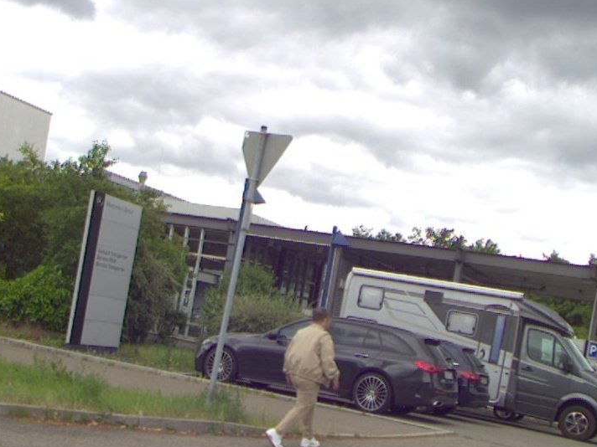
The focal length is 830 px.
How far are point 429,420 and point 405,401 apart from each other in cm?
164

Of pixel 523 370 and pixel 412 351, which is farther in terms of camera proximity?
pixel 523 370

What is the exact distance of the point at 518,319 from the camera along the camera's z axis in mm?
17925

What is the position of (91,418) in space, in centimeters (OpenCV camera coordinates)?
(-227, 207, 883)

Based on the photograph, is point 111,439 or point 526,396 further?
point 526,396

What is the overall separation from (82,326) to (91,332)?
0.37 metres

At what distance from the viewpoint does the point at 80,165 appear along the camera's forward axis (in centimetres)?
1907

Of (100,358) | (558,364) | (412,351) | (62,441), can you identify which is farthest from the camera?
(558,364)

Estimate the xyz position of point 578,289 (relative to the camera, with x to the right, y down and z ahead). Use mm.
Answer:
(9104, 2091, 27284)

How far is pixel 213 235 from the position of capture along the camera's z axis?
99.5 feet

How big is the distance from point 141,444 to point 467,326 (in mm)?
11392

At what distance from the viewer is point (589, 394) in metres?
17.1

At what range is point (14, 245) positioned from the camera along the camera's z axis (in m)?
21.3

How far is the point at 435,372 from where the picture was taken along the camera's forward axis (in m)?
13.1

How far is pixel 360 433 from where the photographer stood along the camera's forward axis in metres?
10.9

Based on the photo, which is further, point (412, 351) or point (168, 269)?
point (168, 269)

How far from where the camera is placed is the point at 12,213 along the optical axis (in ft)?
67.1

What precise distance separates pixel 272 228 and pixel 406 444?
721 inches

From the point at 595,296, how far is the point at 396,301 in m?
12.9

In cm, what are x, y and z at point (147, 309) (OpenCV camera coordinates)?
(-367, 202, 1985)

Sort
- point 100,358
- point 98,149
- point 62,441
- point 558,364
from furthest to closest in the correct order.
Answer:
point 98,149 → point 558,364 → point 100,358 → point 62,441

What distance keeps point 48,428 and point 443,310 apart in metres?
11.7

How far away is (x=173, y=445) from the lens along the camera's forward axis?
842cm
